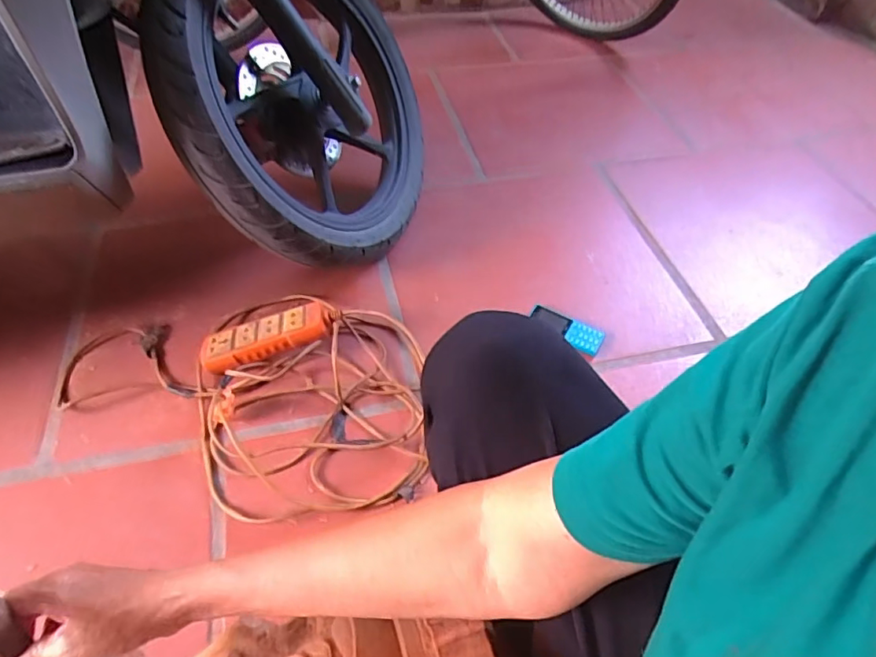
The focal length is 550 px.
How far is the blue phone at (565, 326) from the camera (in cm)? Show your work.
Edges: (530, 312), (601, 345)
Real span parallel to the image plane ≈ 12.9 cm
Apparent span = √((601 - 530)² + (345 - 312)²) = 78 px
Distance = focal length · real span / apparent span = 550 · 12.9 / 78 = 91.0 cm
